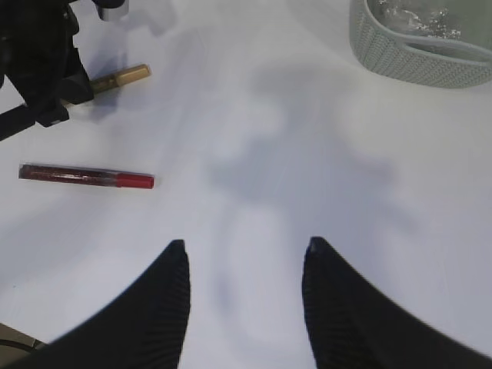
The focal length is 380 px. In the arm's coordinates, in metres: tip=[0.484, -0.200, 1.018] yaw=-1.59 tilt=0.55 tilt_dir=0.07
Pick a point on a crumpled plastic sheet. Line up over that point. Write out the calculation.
Crumpled plastic sheet: pixel (420, 20)
Going straight down, the gripper lands at: (253, 227)
Offset right in the picture ≈ 0.159 m
Offset up in the picture ≈ 0.191 m
Picture right, in the arm's axes = (cos(yaw), sin(yaw)) = (cos(-1.59), sin(-1.59)) = (-0.019, -1.000)
Picture up, in the arm's axes = (-sin(yaw), cos(yaw)) = (1.000, -0.019)
Move = offset right · picture right + offset up · picture up = 0.159 · (-0.019, -1.000) + 0.191 · (1.000, -0.019) = (0.188, -0.163) m
Goal = tip + move = (0.484, -0.200) + (0.188, -0.163) = (0.672, -0.363) m
Length of the move = √(0.188² + (-0.163)²) = 0.249 m
Lined up before the move (within 0.02 m)? 0.249 ≥ 0.02, so no
